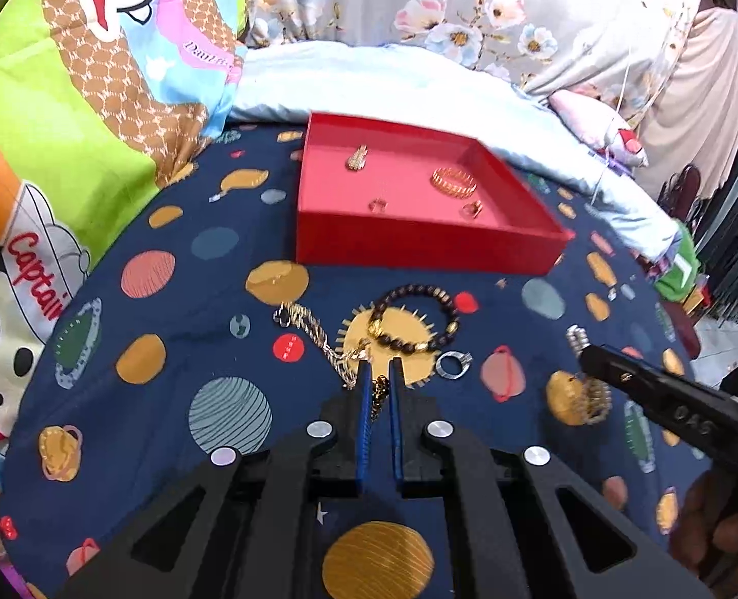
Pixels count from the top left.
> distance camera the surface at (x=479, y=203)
Roughly 32.7 cm
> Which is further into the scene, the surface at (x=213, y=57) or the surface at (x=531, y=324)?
The surface at (x=213, y=57)
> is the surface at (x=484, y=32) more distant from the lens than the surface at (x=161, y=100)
Yes
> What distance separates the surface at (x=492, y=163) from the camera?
Roughly 36.4 cm
